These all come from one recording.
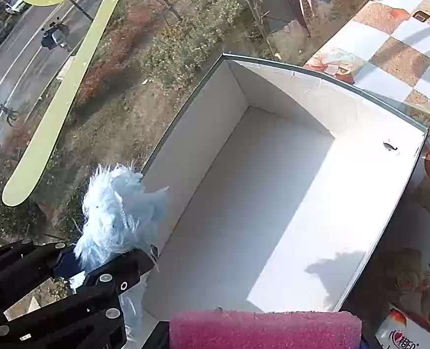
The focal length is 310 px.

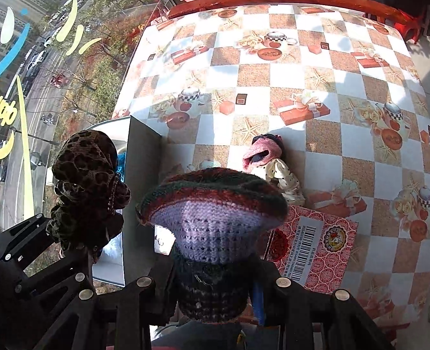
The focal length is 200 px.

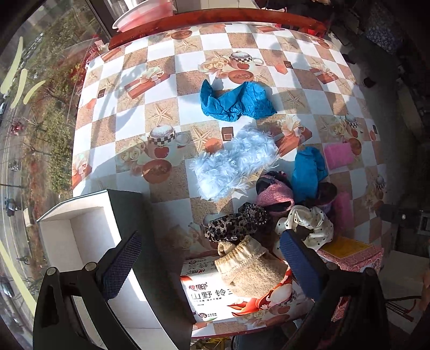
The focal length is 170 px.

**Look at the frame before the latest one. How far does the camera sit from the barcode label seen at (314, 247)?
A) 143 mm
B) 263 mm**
A)

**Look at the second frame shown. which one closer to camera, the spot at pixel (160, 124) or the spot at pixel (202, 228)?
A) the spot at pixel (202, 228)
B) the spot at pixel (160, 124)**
A)

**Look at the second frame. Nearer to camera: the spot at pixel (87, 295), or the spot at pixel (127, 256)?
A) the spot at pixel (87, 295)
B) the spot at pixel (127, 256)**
A)

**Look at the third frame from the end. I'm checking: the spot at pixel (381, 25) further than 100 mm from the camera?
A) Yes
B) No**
A)

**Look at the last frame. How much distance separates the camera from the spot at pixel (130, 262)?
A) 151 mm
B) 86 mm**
B)

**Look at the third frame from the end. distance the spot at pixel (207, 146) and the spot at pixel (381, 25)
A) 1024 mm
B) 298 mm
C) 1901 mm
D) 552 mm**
B)

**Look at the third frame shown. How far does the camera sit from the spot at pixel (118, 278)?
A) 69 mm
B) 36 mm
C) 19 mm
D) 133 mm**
A)

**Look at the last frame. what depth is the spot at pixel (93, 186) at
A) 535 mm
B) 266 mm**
B)

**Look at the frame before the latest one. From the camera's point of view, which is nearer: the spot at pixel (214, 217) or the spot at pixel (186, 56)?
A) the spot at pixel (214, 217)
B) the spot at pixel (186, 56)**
A)

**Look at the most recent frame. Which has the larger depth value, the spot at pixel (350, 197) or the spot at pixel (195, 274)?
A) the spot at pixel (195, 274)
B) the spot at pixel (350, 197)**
B)

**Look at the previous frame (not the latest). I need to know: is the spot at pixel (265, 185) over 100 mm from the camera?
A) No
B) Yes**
A)

